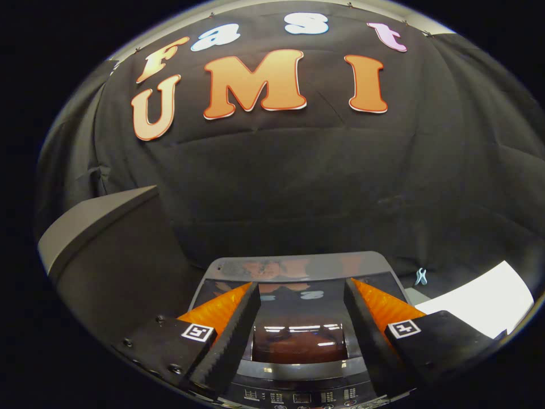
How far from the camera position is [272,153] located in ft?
2.06

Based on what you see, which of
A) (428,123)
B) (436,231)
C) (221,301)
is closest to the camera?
(221,301)

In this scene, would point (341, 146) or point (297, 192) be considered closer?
point (341, 146)

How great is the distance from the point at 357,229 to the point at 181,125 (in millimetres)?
888

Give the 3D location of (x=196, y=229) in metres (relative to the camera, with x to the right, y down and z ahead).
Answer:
(-0.358, 0.126, 0.815)

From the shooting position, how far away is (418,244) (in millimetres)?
750

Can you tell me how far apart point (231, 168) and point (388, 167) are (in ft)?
1.96

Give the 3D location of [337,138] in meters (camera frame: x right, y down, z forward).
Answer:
(0.217, -0.265, 0.581)

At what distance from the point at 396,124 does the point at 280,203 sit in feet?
1.90

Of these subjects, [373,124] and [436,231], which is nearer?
[373,124]

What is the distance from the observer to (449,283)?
28.39 inches

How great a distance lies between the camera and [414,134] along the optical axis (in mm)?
533

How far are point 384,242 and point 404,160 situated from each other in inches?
17.82

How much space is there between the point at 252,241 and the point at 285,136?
510 millimetres

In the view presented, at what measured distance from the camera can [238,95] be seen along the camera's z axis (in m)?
0.55

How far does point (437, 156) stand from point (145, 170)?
133.7 cm

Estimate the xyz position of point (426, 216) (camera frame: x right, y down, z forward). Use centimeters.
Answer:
(73.2, 5.7, 67.2)

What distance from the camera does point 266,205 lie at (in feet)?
2.36

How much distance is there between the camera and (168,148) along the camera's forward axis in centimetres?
67.0

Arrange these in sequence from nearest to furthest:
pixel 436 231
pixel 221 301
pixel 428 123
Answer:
pixel 221 301 < pixel 428 123 < pixel 436 231

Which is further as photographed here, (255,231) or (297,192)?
(255,231)

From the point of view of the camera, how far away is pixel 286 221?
73.8 cm

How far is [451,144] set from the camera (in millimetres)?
501
